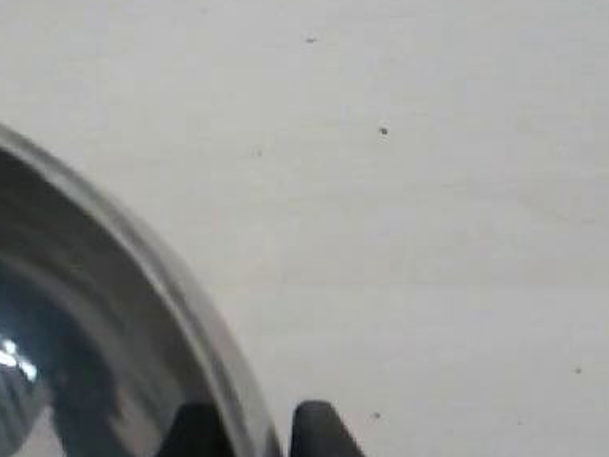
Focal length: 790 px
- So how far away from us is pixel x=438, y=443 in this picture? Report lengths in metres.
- around 0.147m
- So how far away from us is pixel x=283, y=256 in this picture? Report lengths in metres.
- around 0.161m
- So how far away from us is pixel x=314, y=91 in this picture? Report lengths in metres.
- around 0.170m
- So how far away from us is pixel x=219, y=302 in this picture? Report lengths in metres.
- around 0.159m
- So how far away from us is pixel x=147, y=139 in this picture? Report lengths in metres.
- around 0.171m
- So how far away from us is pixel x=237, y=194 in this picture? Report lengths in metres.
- around 0.166m
